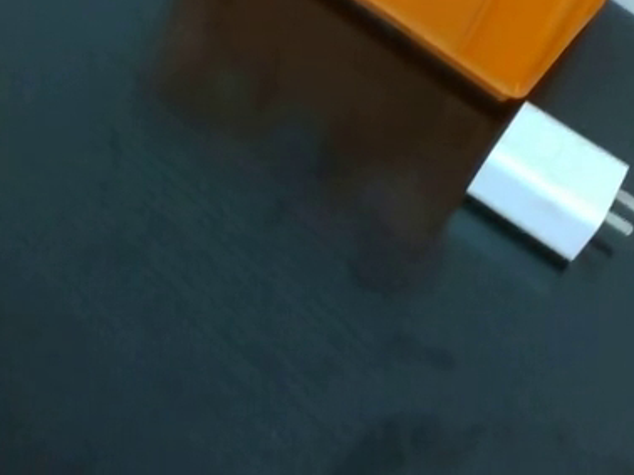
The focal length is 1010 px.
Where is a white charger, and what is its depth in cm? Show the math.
Position in the image: (552, 180)
Edges: (527, 241), (592, 143)
Size in the image = sqrt((592 - 527)^2 + (241 - 143)^2) = 118 px
True size ≈ 5.0 cm
Depth = focal length * true size / size in the image = 1010 * 5.0 / 118 = 42.8 cm
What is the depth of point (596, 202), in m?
0.404
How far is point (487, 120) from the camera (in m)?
0.463
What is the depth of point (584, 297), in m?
0.405
